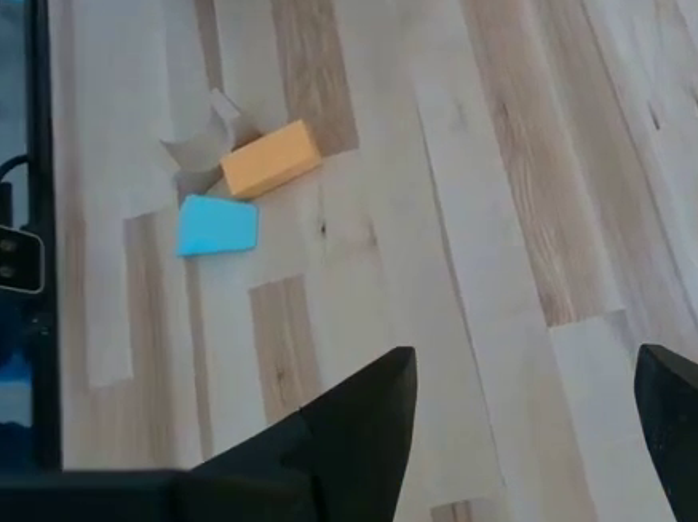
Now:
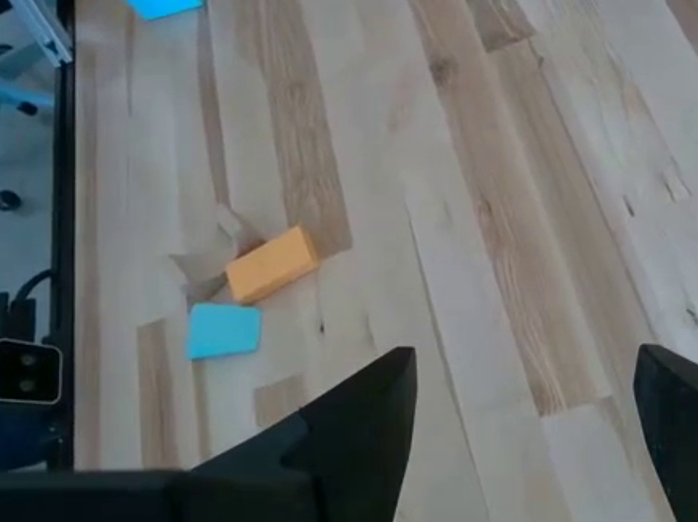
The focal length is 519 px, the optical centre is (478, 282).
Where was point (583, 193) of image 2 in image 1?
[607, 101]
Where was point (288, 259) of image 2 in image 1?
[288, 155]
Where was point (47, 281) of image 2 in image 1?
[23, 167]
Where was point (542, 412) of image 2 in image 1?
[550, 322]
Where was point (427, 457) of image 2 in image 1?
[430, 362]
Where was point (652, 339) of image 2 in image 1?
[668, 254]
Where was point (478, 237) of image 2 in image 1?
[492, 141]
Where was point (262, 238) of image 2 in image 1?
[260, 131]
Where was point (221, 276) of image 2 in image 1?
[216, 169]
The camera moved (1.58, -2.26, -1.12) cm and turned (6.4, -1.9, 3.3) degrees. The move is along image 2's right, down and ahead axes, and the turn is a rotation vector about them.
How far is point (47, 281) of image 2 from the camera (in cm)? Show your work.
In image 1: (23, 167)
Lens distortion: too large to triangulate
Depth by eye ≈ 40.7 cm
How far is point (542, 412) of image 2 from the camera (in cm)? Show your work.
In image 1: (550, 322)
Lens distortion: small
Without the rotation = (550, 322) rotated by (-6.4, 1.9, -3.3) degrees = (573, 377)
Parallax in y = 377 − 412 = -35 px
Pixels from centre = 377 − 282 = 95 px
Depth = (focal length × move down − pixels from centre × move ahead) ÷ parallax = (519 × (-2.26) − 95 × (-1.12)) ÷ (-35) = (-1172.94 − (-106.4)) ÷ (-35) = -1066.54 ÷ (-35) = 30.5 cm
